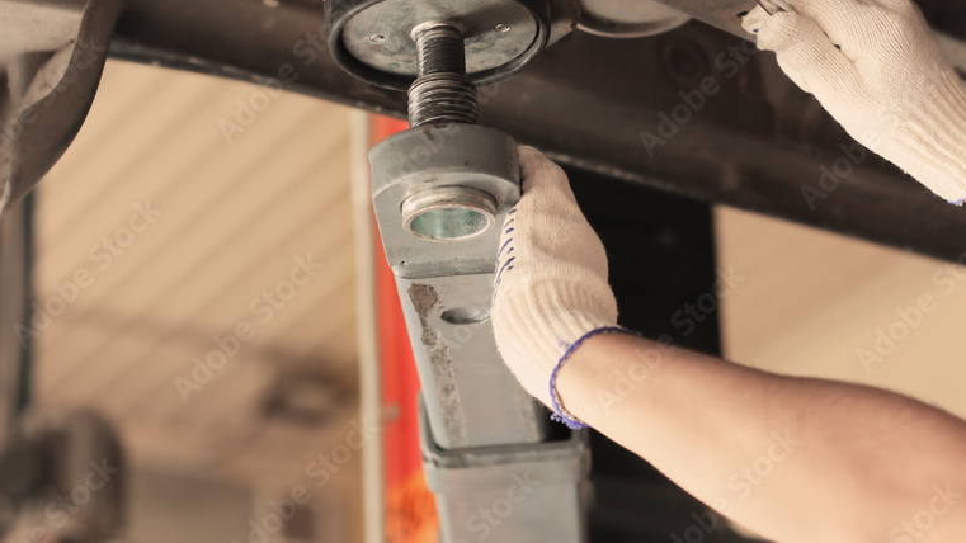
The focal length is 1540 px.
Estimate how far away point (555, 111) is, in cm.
112.5
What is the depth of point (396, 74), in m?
0.921
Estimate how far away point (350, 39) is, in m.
0.881
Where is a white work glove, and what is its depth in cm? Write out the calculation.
Position in the image: (549, 283)
Endpoints: (538, 151), (554, 418)
Span in pixels = √((554 − 538)² + (418 − 151)²) = 267 px
Real span ≈ 14.8 cm
Distance from the camera = focal length × real span / span in pixels = 1540 × 14.8 / 267 = 85.4 cm
